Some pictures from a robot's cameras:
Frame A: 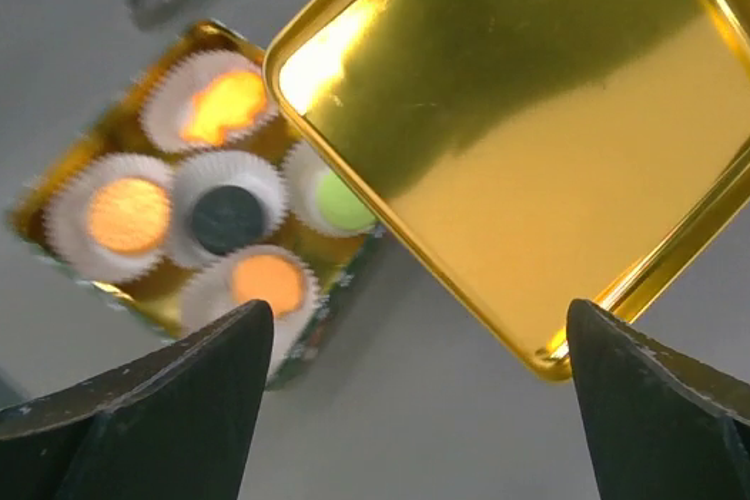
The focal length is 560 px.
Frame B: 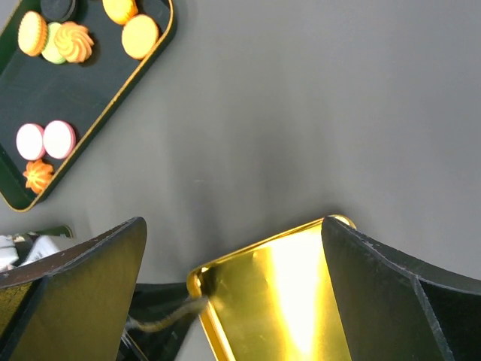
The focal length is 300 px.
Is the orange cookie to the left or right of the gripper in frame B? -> Left
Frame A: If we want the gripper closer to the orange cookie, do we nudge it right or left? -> Left
